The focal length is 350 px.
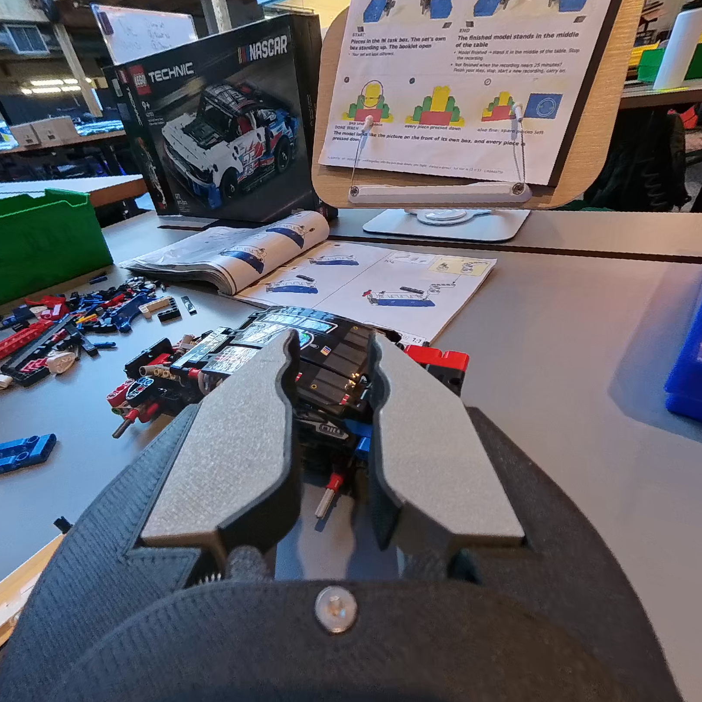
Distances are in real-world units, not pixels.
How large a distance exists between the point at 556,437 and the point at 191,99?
2.401 ft

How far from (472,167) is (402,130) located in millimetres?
102

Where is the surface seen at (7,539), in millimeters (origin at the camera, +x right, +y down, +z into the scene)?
(-198, 108, 186)

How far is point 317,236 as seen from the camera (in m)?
0.51

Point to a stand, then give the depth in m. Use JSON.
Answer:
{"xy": [615, 83], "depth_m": 0.376}

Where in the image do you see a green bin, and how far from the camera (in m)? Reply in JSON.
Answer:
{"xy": [8, 245], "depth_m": 0.451}

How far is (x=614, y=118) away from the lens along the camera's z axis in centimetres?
38.0

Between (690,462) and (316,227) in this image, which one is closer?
(690,462)

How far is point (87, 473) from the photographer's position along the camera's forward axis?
221 mm

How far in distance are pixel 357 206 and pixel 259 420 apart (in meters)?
0.45

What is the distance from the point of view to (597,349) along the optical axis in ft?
0.92

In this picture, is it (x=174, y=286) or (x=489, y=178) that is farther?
(x=174, y=286)

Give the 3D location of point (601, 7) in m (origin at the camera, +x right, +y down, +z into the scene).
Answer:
(0.243, -0.336, 0.372)

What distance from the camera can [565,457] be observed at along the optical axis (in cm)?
20.5

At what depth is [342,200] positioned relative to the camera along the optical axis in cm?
48.7

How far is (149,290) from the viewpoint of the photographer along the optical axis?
44.8 centimetres

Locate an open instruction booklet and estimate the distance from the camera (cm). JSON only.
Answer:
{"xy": [346, 281], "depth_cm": 41.4}

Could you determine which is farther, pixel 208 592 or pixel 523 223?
pixel 523 223

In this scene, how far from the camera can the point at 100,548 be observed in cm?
5.7

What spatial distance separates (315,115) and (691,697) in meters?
0.59
